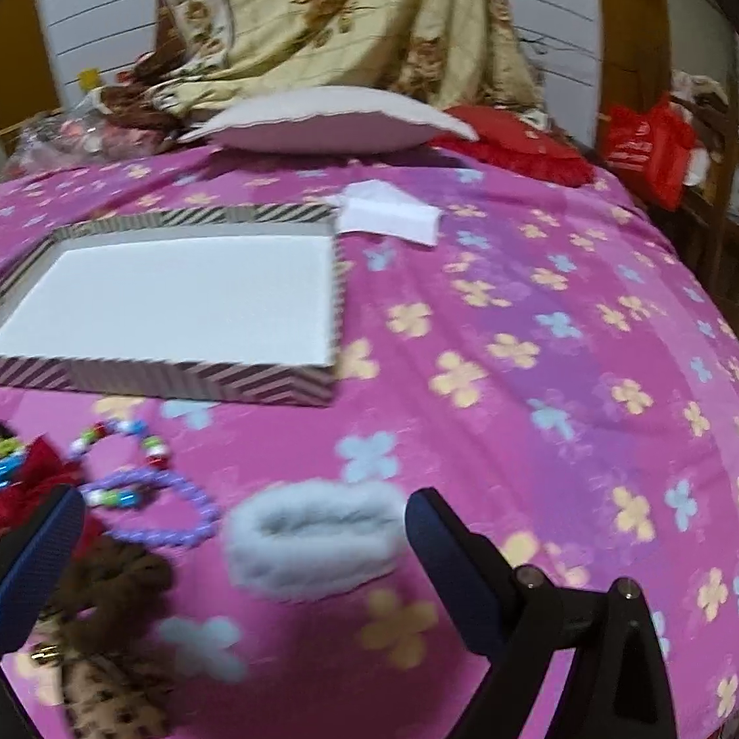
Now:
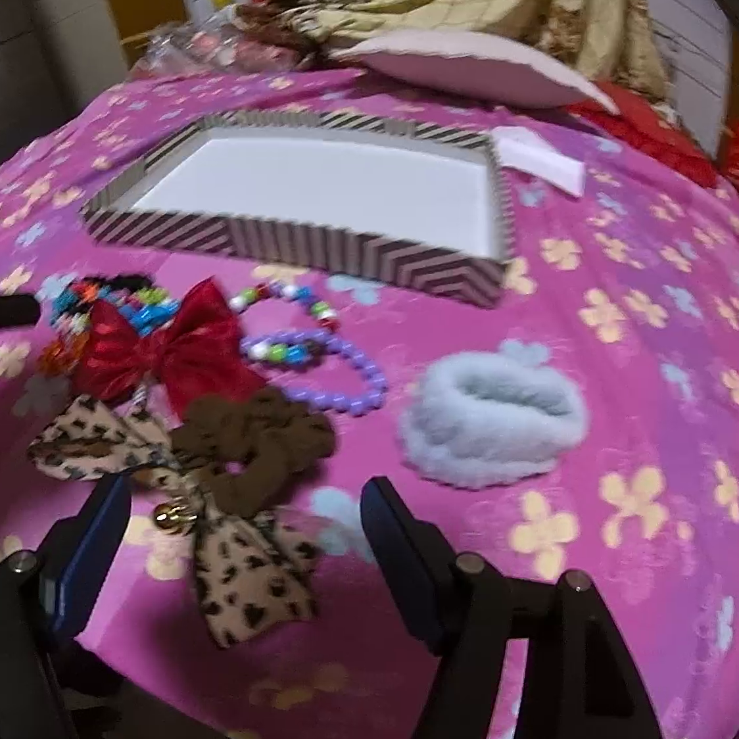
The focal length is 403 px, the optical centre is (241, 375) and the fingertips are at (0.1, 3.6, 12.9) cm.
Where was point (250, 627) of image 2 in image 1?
out of view
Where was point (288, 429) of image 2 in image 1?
[117, 578]
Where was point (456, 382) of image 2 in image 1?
[261, 524]
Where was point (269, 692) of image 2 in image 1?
out of view
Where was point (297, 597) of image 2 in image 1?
[147, 720]
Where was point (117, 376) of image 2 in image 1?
out of view
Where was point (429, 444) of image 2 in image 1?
[249, 576]
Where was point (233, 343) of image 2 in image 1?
[72, 494]
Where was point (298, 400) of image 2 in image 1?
[133, 541]
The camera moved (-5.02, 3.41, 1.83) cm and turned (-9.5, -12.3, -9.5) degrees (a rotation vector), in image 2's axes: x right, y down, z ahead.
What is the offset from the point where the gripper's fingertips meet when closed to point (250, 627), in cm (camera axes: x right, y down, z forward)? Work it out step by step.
Same point in image 1: out of view, so can't triangulate
Depth ~ 10.9 cm
Right of the camera ~ 0.3 cm
Down from the camera ~ 7.9 cm
From the fingertips = (right, down, depth) - fingertips = (0.3, 7.9, 10.9) - (0.1, 3.6, 12.9) = (0.2, 4.3, -2.0) cm
Between the fingers? no
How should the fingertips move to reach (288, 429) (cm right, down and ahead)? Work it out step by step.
Same point in image 1: (117, 578)
Lens distortion: too large to triangulate
Depth ~ 16.2 cm
Right of the camera = (x - centre x) * depth / focal length = (288 - 241) * 16.2 / 403 = 1.9 cm
Down from the camera = (y - centre y) * depth / focal length = (429 - 375) * 16.2 / 403 = 2.2 cm
From the fingertips = (right, down, depth) - fingertips = (1.9, 2.2, 16.2) - (0.1, 3.6, 12.9) = (1.8, -1.4, 3.3) cm
Between the fingers? no
